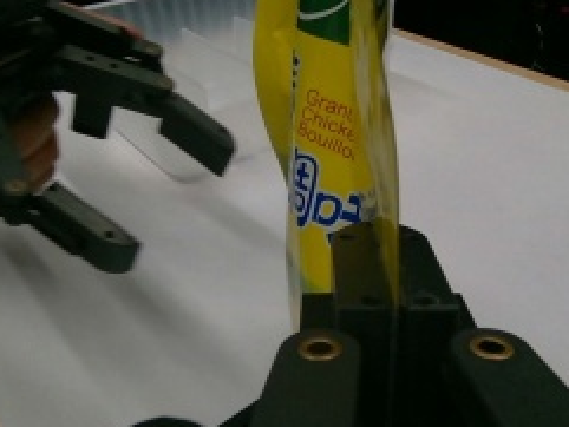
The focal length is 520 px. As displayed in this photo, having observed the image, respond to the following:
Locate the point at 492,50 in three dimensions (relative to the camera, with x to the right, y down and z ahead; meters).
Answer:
(0.680, -0.534, 1.633)

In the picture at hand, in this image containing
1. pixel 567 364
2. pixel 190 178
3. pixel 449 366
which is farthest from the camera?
pixel 190 178

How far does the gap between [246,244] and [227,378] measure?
96 millimetres

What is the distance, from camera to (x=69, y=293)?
290mm

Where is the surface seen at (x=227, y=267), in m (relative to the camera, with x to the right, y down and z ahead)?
(-0.032, 0.031, 0.300)

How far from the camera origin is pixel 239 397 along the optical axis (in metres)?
0.229

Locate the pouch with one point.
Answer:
[334, 123]

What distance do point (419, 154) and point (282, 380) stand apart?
351 mm

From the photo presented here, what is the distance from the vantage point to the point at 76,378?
0.801 feet

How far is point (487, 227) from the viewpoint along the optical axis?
0.315 metres

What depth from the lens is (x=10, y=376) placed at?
0.813 ft

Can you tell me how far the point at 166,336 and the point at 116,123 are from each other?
0.230 metres

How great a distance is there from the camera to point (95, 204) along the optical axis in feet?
1.176

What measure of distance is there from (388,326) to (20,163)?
0.174m

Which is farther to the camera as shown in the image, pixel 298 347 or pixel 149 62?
pixel 149 62

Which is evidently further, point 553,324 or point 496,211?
point 496,211

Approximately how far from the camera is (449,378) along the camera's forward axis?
68 millimetres

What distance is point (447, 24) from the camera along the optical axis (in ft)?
5.504
